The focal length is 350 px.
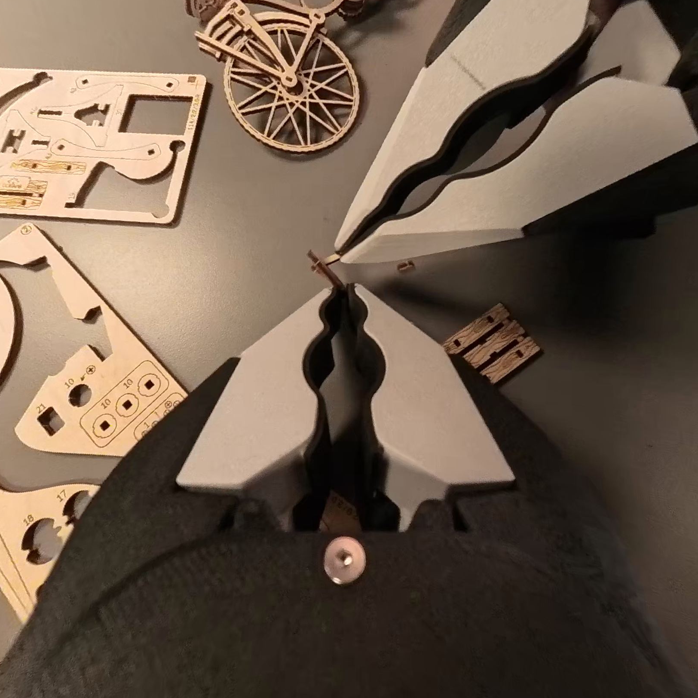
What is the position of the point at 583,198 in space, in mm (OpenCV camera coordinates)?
(63, -40, 90)

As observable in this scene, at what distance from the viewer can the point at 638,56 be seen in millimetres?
87

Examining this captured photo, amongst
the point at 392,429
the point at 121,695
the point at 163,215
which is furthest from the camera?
the point at 163,215

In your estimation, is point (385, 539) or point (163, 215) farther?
point (163, 215)

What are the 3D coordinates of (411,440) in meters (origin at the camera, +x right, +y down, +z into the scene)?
(0.013, 0.019, 0.074)

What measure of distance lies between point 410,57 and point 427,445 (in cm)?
21.1

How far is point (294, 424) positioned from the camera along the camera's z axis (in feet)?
0.25

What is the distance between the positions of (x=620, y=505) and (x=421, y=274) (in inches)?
4.59

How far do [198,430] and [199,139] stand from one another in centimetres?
16.6

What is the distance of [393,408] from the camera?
0.265 ft

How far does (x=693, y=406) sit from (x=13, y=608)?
268 mm

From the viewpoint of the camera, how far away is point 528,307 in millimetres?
151

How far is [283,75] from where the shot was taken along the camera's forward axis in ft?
0.52

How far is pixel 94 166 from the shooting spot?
0.17 m

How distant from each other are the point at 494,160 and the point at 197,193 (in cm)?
15.0

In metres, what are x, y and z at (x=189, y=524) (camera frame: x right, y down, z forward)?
(-0.027, 0.029, 0.060)

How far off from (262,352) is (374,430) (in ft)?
0.13

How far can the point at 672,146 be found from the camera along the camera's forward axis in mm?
80

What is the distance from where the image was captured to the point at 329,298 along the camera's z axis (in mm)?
122

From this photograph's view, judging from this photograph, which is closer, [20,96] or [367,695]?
[367,695]

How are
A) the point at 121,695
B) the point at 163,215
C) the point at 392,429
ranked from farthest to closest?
the point at 163,215
the point at 392,429
the point at 121,695

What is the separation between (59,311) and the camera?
155 mm
